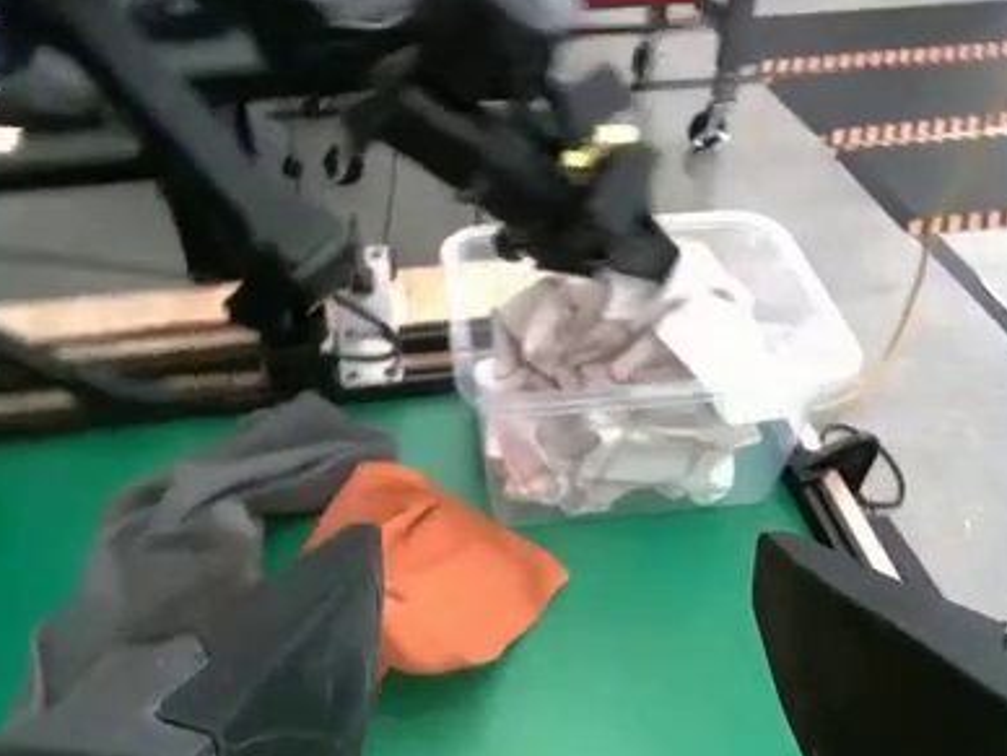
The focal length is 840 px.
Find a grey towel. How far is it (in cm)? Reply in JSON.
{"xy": [182, 539], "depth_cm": 47.6}
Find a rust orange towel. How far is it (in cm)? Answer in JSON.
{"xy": [476, 580], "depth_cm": 55.0}
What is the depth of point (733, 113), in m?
2.900
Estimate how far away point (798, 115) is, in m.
2.889
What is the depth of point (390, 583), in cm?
52.7
